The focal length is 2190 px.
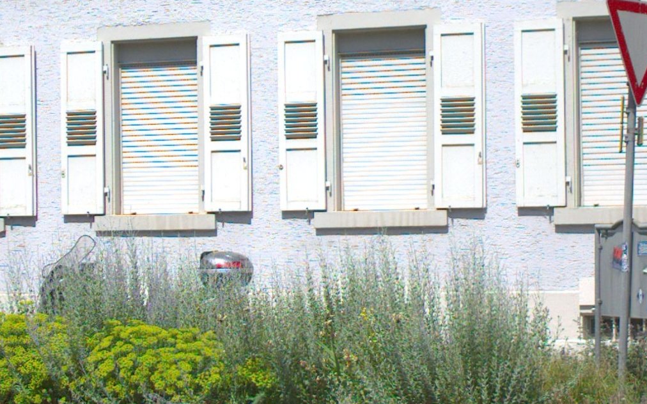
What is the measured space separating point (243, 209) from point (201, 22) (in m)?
2.08

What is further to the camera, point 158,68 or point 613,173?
point 158,68

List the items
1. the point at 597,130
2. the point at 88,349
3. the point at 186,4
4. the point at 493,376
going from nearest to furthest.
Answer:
the point at 493,376 < the point at 88,349 < the point at 597,130 < the point at 186,4

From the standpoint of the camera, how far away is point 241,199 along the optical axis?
2333 centimetres

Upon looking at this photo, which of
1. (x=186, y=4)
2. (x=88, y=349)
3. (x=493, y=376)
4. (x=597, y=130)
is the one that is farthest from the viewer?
(x=186, y=4)

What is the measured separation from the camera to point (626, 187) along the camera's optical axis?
22.1 meters

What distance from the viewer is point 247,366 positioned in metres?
15.9

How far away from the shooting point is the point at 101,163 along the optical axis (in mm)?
23902

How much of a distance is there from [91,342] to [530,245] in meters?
7.30

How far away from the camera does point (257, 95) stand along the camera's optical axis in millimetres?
23315

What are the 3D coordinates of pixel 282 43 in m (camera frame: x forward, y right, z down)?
(23.21, -0.43, -1.66)

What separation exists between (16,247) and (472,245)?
5257mm

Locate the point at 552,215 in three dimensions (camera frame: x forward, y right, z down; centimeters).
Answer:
(2217, 230, 13)

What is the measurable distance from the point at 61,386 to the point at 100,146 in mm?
7705

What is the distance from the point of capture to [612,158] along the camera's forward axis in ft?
72.9

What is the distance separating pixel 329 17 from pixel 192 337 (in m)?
7.41

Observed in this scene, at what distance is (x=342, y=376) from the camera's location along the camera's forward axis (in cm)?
1578

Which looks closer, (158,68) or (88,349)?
(88,349)

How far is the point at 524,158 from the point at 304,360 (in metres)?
7.08

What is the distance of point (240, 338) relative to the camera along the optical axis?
51.8 feet

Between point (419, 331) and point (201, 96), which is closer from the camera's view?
point (419, 331)

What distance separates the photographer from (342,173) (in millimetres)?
22972

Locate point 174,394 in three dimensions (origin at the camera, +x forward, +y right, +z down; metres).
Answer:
(15.80, -1.07, 1.38)
